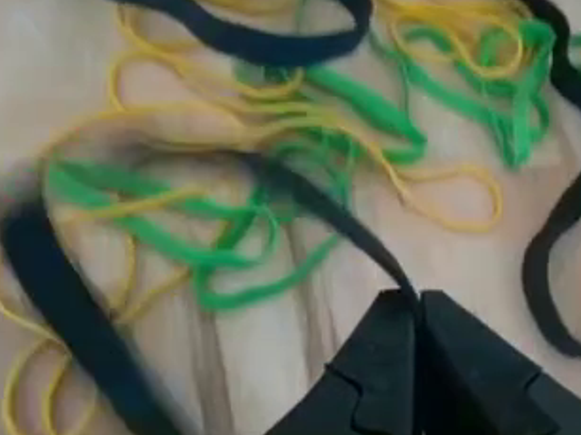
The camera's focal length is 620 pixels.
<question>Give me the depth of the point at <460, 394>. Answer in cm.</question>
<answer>7.5 cm.</answer>
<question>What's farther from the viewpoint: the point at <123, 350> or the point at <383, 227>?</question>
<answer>The point at <383, 227>.</answer>
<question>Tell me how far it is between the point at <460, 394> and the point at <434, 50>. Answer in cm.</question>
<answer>20.9 cm.</answer>
